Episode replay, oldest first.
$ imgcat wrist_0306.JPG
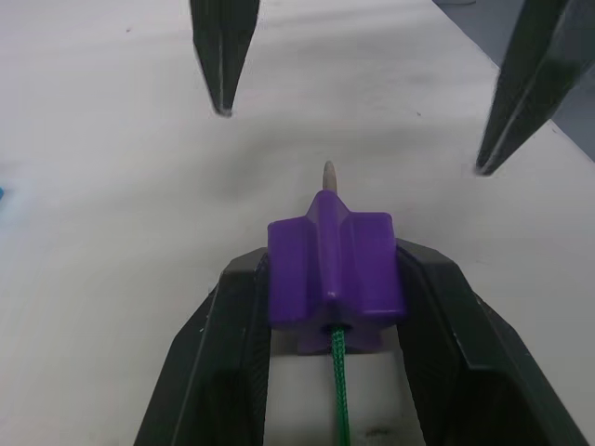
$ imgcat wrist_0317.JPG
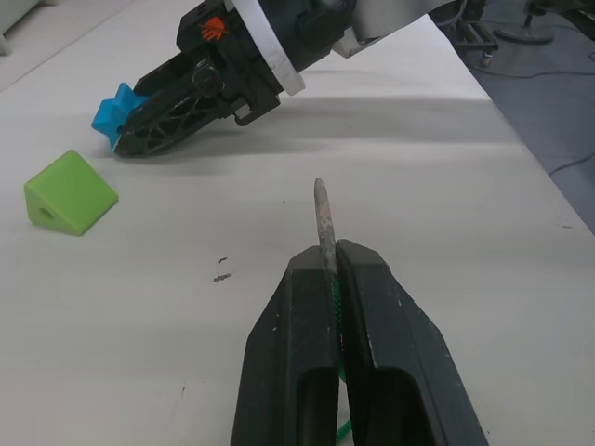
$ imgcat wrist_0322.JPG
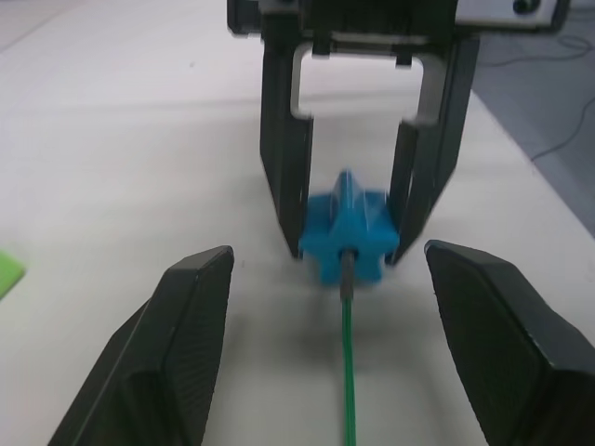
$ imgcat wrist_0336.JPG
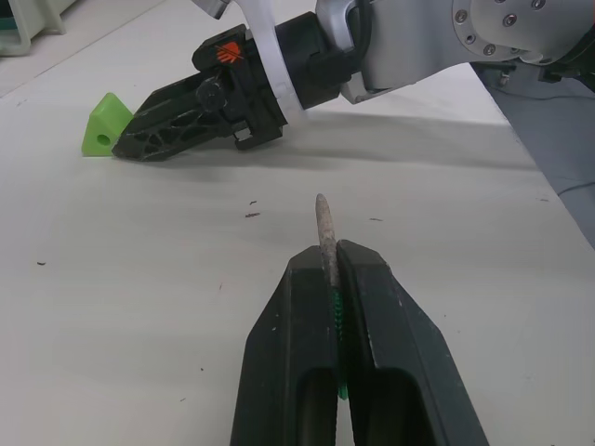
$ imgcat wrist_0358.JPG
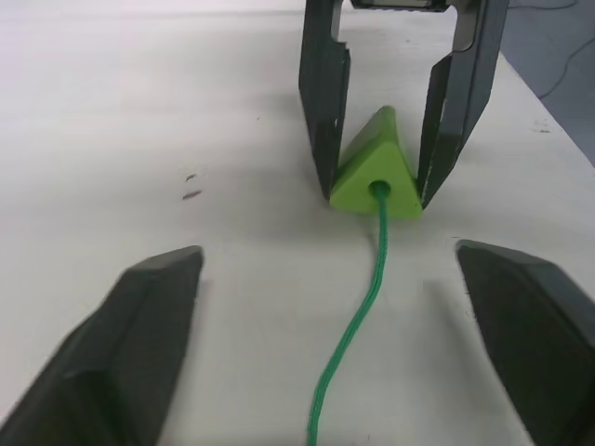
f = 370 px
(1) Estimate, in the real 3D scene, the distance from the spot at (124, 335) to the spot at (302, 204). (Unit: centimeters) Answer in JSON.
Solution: {"result_cm": 8.5}
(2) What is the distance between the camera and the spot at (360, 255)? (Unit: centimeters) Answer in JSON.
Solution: {"result_cm": 12.1}
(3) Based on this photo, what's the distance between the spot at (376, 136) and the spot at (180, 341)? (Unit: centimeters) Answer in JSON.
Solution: {"result_cm": 8.3}
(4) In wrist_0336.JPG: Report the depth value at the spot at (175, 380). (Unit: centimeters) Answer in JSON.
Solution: {"result_cm": 12.2}
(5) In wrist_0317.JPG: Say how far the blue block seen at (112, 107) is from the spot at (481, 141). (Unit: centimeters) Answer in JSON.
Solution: {"result_cm": 21.9}
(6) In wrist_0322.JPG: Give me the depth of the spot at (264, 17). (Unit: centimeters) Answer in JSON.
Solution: {"result_cm": 10.1}
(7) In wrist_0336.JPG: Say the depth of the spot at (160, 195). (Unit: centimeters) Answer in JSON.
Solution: {"result_cm": 19.5}
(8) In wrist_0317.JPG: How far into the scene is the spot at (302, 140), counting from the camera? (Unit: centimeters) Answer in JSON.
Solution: {"result_cm": 22.8}
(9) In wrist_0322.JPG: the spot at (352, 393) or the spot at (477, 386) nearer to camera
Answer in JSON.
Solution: {"result": "spot at (477, 386)"}
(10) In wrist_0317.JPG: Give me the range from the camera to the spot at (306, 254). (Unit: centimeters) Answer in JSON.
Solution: {"result_cm": 8.9}
